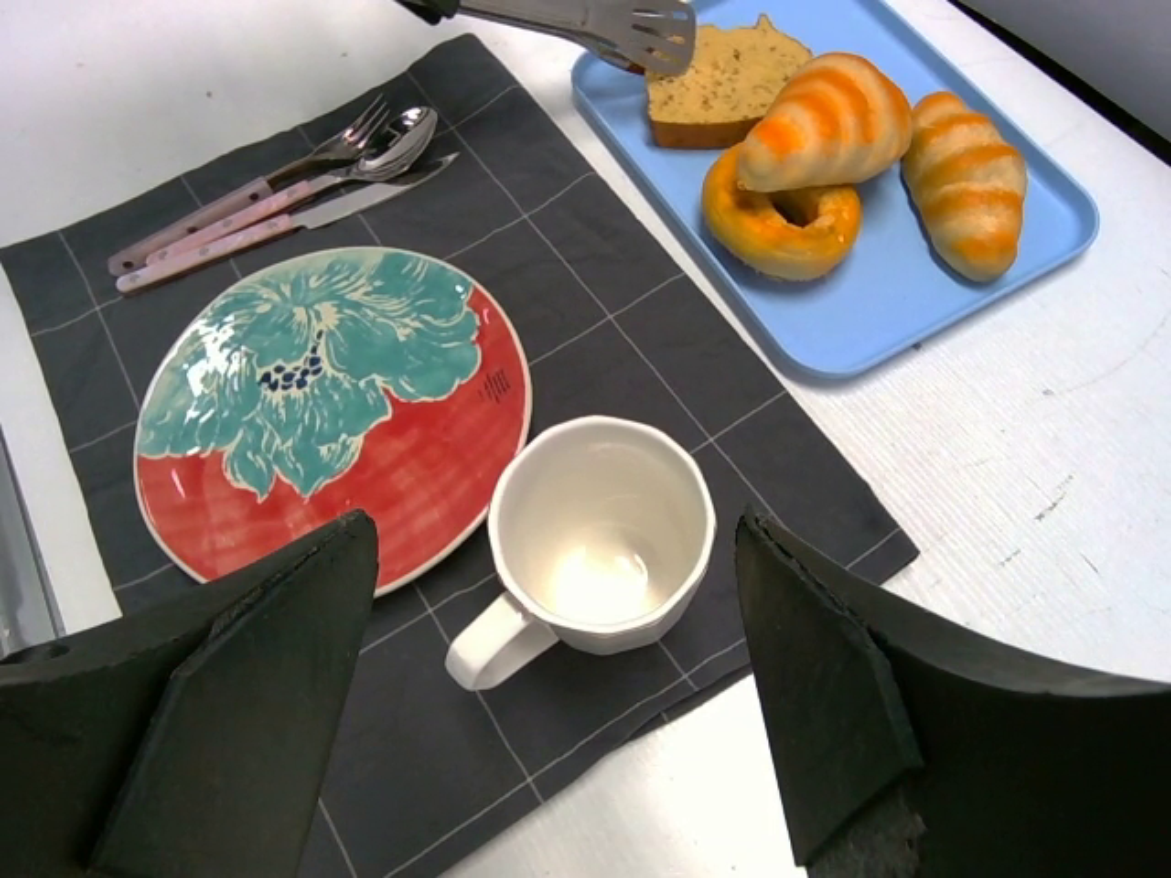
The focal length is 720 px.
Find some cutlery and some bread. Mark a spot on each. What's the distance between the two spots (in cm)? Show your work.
Cutlery: at (376, 192), depth ≈ 47.8 cm
Bread: at (965, 178), depth ≈ 41.0 cm
Offset across the image ≈ 36.0 cm
Depth offset = 47.8 − 41.0 = 6.8 cm
Distance = √(offset across the image² + depth offset²) = √(36.0² + 6.8²) = 36.6 cm
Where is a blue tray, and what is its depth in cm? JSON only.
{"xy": [891, 293], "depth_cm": 42.1}
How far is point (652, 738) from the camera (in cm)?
33.7
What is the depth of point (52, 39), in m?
0.56
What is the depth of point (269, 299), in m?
0.42
